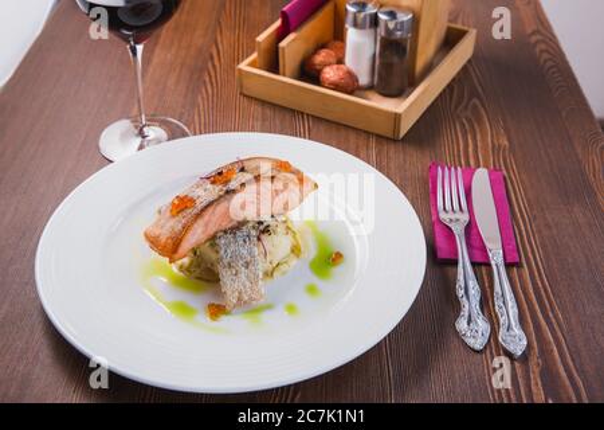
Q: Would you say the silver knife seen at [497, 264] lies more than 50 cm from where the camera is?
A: yes
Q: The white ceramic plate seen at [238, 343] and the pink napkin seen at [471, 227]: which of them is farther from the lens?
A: the pink napkin
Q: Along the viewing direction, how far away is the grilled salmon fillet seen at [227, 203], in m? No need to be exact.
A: 0.82 m
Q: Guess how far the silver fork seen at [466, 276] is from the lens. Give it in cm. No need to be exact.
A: 83 cm
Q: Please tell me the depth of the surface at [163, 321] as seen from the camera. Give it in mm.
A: 785 mm
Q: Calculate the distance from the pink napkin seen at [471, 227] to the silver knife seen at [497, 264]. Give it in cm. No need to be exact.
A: 5 cm
